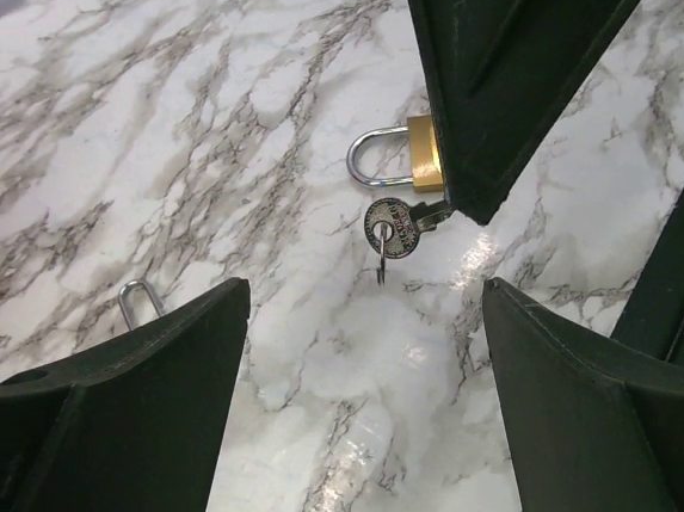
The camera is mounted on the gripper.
<question>How far does the hand need to go straight ahead to be even with the small brass padlock at x=425, y=178? Roughly is fine.</question>
<answer>17 centimeters</answer>
<question>Give the horizontal offset in the image from the fingertips to the small brass padlock at x=425, y=178. Roughly is fine.</question>
<answer>right by 4 centimeters</answer>
<question>Looking at the image, does the key at x=404, y=222 sit to the right of the end effector?</question>
<answer>yes</answer>
